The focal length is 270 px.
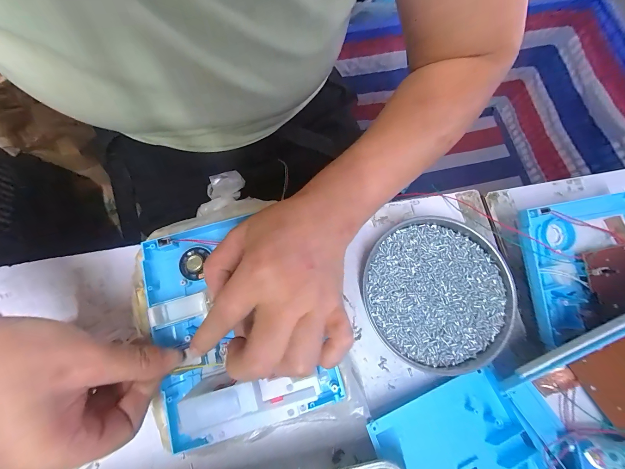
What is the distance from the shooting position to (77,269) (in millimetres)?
260

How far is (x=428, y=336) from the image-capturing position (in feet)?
0.799

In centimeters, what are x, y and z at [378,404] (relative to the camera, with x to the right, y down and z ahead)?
(5.9, 15.1, 23.8)

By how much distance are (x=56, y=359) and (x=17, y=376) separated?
0.57 inches

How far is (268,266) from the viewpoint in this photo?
16.1 cm

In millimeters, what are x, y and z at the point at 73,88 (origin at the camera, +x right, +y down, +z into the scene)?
(-162, -99, 181)

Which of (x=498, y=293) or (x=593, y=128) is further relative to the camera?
(x=593, y=128)

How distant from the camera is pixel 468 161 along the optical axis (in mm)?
1218

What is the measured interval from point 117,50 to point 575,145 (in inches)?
45.64

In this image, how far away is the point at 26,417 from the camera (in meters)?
0.130

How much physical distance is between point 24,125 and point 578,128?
133.2 cm

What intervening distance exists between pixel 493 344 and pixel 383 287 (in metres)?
0.106

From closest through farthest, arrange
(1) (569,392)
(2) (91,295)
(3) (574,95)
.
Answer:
(1) (569,392) < (2) (91,295) < (3) (574,95)

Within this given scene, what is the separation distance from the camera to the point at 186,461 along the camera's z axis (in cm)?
22.4

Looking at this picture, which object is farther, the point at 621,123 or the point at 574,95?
the point at 574,95

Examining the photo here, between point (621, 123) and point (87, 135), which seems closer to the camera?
point (87, 135)

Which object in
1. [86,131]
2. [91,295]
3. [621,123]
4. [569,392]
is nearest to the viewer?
[569,392]

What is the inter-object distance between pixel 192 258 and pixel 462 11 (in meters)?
0.312

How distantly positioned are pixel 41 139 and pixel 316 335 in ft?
1.917

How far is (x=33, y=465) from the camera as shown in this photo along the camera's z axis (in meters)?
0.130

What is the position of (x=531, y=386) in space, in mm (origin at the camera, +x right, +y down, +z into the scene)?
(174, 120, 212)

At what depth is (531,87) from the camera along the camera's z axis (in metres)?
0.949

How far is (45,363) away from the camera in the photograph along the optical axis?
0.140m
